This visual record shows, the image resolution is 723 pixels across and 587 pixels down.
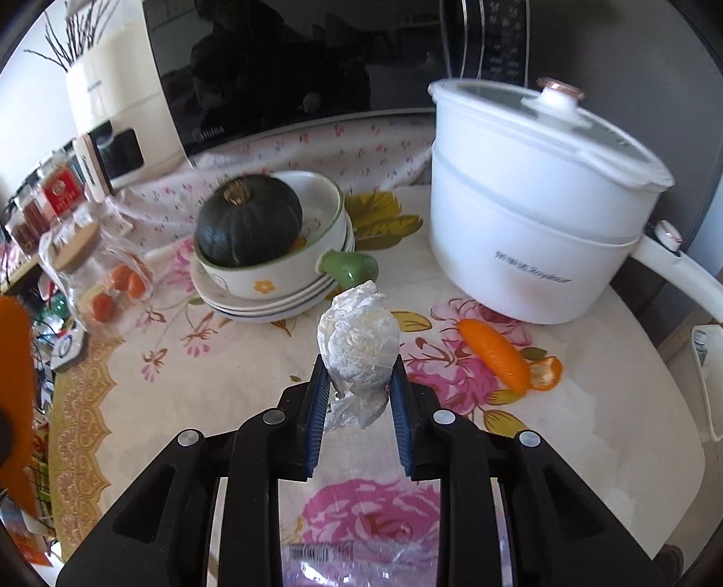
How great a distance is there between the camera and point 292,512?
16.0 cm

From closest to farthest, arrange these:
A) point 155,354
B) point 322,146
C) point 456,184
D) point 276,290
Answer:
point 456,184
point 276,290
point 155,354
point 322,146

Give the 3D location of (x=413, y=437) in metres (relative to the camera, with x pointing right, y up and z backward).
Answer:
(0.015, -0.041, -0.072)

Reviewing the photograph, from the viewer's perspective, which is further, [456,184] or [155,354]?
[155,354]

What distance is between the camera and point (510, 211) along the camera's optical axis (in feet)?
0.561

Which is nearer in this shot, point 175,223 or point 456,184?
point 456,184

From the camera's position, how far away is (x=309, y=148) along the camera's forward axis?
0.338 metres

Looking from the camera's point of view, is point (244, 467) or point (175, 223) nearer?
point (244, 467)

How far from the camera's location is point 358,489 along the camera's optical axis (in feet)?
0.559

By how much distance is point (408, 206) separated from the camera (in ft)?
1.223

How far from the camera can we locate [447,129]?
7.38 inches

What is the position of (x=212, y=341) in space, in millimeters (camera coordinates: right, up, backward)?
(-154, -49, -262)

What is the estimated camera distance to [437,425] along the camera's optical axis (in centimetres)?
7.4

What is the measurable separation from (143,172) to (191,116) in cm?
18.4

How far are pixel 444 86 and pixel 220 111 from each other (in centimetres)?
24.4

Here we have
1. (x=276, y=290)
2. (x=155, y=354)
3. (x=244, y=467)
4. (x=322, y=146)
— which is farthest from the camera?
(x=322, y=146)

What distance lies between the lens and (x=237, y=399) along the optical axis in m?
0.222

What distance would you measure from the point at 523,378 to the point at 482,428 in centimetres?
5.1

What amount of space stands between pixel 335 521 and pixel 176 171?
48.0 cm

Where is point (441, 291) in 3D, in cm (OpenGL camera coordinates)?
(8.0, 0.2, -27.9)

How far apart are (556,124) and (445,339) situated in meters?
0.208

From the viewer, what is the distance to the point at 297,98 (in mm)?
265

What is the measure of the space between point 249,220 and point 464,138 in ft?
0.588
